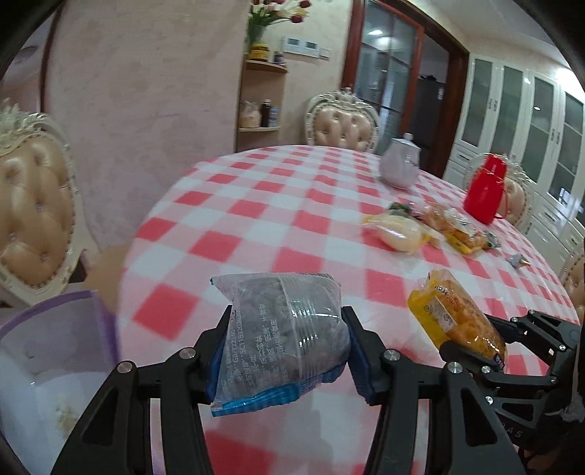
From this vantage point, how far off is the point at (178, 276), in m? 0.228 m
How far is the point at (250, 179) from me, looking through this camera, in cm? 47.4 cm
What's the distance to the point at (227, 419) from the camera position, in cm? 12.3 cm
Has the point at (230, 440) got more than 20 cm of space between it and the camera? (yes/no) No
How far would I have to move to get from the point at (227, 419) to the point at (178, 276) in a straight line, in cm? 16.0 cm
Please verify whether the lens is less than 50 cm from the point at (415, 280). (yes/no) Yes
